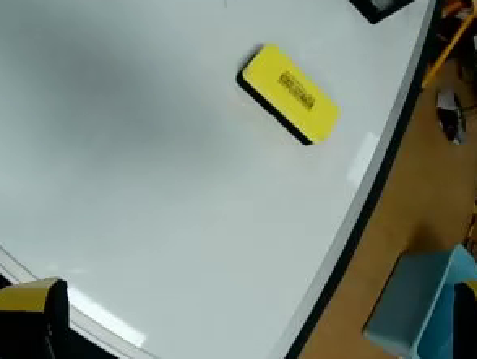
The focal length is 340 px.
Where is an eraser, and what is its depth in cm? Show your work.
Position in the image: (289, 93)
Edge pixels: (250, 56), (329, 135)
Span in the image = sqrt((329 - 250)**2 + (135 - 56)**2) = 112 px
Real span ~ 11.5 cm
Depth = focal length * real span / span in the image = 340 * 11.5 / 112 = 34.9 cm
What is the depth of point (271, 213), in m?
0.332
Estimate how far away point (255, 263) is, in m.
0.312
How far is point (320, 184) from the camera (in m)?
0.368
